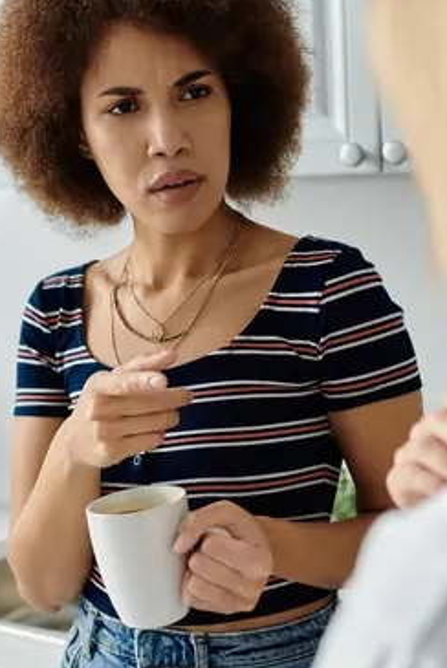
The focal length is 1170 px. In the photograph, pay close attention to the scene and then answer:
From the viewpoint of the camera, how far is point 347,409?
912mm

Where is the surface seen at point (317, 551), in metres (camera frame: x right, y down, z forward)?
(0.07, 0.17, 0.89)

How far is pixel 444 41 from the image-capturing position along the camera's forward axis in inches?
15.2

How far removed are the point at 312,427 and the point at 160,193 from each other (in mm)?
223

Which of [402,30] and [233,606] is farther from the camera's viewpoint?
[233,606]

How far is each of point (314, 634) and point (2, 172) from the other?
0.95 m

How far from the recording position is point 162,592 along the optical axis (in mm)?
791

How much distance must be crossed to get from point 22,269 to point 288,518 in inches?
45.1

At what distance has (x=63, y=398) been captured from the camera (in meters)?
1.01

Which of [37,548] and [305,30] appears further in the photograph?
[305,30]

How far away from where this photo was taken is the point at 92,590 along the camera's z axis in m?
0.97

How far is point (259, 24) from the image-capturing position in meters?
0.99

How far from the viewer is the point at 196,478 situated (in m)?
0.93

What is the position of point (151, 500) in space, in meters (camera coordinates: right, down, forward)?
(-0.05, 0.12, 0.85)

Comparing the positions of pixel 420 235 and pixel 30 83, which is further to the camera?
pixel 420 235

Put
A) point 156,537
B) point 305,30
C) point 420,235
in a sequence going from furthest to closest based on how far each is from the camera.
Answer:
1. point 420,235
2. point 305,30
3. point 156,537

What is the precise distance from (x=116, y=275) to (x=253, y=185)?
155 millimetres

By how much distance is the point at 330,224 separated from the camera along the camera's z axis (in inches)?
66.4

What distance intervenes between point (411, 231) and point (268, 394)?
30.2 inches

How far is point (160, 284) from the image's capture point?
1.03 meters

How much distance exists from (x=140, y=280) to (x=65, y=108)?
16cm

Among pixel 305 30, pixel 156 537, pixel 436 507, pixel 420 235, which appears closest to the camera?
pixel 436 507

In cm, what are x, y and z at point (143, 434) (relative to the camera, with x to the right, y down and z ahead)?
(-6, 7, 86)
